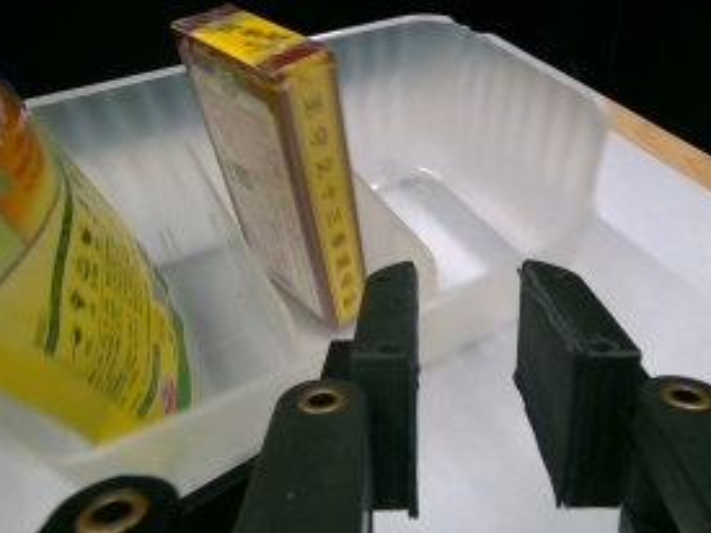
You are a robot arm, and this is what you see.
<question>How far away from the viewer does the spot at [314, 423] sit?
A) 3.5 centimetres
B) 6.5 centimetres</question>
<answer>B)</answer>
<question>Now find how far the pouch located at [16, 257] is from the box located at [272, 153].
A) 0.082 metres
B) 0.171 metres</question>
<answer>A)</answer>
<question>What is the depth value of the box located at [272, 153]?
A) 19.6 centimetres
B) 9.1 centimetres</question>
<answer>A)</answer>
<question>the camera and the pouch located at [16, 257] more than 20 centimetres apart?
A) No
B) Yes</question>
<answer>A)</answer>
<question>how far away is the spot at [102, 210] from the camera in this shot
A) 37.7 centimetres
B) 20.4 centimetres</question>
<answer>B)</answer>
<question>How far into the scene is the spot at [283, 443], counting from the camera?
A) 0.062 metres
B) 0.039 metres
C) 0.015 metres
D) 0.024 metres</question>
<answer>A)</answer>
